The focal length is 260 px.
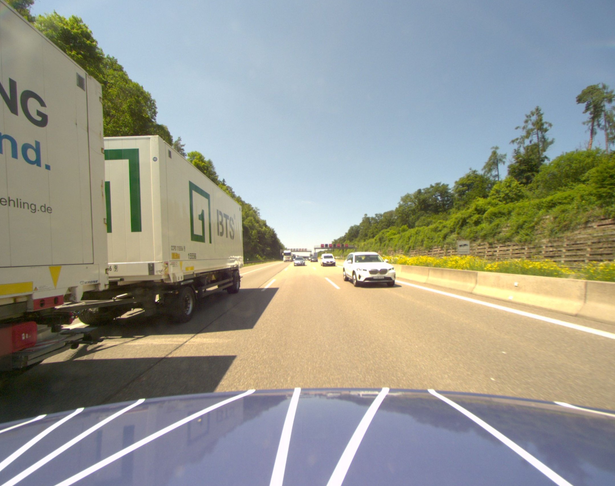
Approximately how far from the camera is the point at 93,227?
3384mm

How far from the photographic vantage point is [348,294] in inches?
428

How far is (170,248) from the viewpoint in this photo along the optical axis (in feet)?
17.9

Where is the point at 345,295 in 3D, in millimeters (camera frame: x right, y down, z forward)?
(1543, 2166, 10639)

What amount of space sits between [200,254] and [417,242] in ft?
223

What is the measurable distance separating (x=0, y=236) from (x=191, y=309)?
4528 millimetres

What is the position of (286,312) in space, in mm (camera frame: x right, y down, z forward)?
(-658, 2079, 7636)

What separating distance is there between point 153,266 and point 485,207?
51.8 metres

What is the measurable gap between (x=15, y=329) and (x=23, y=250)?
30.3 inches

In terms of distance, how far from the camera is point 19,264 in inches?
95.6

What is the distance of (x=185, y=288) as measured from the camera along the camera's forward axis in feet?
20.3

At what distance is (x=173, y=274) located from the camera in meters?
5.49

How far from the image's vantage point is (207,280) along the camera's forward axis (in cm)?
898

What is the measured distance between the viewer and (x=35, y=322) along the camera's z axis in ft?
8.32

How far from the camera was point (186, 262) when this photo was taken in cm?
616

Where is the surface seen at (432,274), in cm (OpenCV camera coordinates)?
(593, 154, 1262)

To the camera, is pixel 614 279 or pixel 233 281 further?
pixel 233 281

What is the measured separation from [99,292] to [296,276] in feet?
57.8

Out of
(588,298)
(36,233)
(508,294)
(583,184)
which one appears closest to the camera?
(36,233)

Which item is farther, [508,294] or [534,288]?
[508,294]

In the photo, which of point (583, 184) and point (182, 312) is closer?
point (182, 312)

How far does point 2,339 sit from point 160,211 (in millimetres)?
3124

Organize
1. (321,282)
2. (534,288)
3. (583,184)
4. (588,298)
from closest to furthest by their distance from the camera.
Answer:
(588,298) < (534,288) < (321,282) < (583,184)
